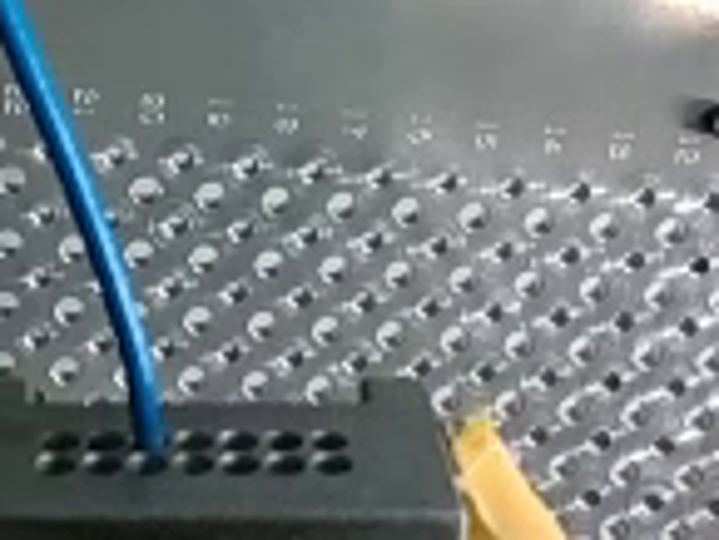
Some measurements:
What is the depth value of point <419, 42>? Close to 43.9 centimetres.
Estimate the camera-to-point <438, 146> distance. 45.0 centimetres or so.
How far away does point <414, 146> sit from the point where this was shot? I'd estimate 44.9 centimetres.
